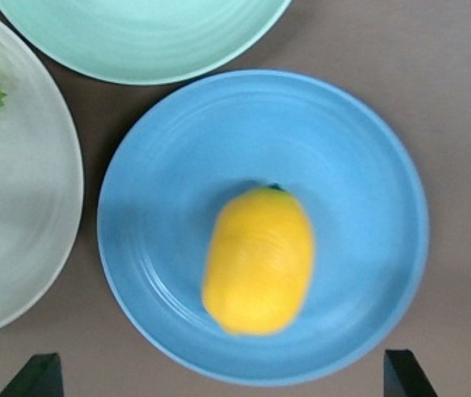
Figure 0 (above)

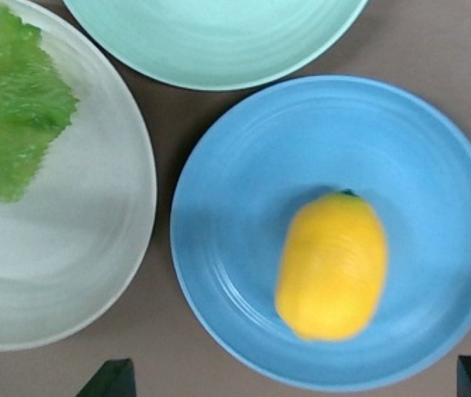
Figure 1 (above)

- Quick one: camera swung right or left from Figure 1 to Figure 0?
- right
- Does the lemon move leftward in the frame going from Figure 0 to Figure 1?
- no
